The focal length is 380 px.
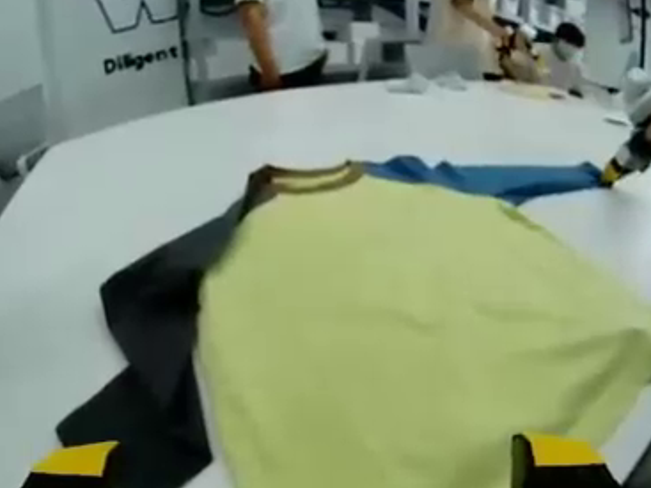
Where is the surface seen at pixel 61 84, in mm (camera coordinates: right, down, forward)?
(-1751, -1117, 1913)

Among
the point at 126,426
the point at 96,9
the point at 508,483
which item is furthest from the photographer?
the point at 96,9

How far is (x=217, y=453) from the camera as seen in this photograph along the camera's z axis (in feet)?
0.56

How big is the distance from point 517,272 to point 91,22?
2.77 m

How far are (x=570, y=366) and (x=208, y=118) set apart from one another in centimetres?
86.5

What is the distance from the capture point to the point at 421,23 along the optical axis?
7.938ft

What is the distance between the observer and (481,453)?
0.16 meters

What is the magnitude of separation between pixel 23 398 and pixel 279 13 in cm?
160.9

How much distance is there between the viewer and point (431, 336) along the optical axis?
9.30 inches

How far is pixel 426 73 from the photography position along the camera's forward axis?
1403 mm

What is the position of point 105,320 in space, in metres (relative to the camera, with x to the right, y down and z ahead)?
(-0.166, 0.055, 0.246)

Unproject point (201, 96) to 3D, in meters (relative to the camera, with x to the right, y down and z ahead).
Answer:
(-0.762, -0.930, 2.143)

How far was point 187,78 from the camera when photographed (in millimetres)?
2348

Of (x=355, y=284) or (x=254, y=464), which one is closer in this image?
(x=254, y=464)

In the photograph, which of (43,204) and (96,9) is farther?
(96,9)

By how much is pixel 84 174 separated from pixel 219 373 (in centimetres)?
55.7

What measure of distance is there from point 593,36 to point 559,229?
5.16m

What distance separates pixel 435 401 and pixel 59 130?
277.0cm

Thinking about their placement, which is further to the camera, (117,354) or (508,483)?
(117,354)

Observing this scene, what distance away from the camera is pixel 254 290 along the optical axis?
0.932 feet

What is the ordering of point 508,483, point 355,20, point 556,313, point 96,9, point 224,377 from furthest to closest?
1. point 355,20
2. point 96,9
3. point 556,313
4. point 224,377
5. point 508,483

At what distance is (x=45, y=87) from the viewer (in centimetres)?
175.6

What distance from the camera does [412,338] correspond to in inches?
9.28
